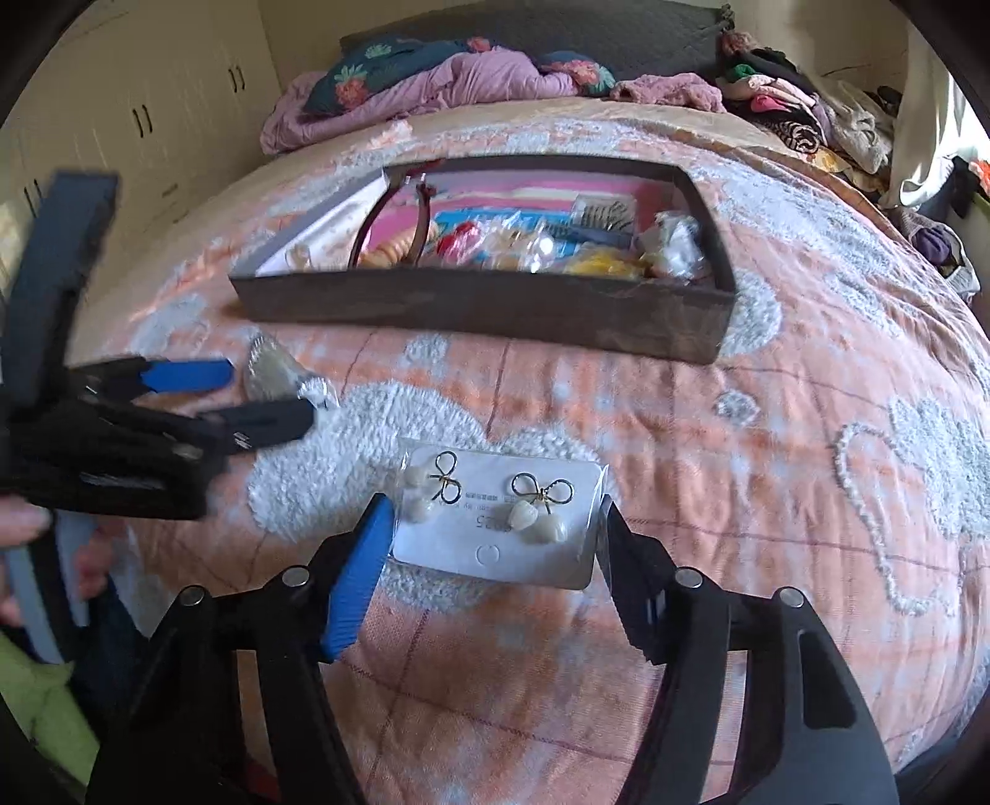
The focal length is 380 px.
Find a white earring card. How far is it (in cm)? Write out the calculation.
Location: (465, 537)
Edges: (489, 579), (504, 454)
Span in pixels = sqrt((504 - 489)**2 + (579 - 454)**2) = 126 px
Actual span ~ 3.9 cm
Distance = focal length * actual span / span in pixels = 380 * 3.9 / 126 = 11.8 cm
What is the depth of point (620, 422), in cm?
14.7
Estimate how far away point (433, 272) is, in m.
0.16
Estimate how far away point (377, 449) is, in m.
0.16
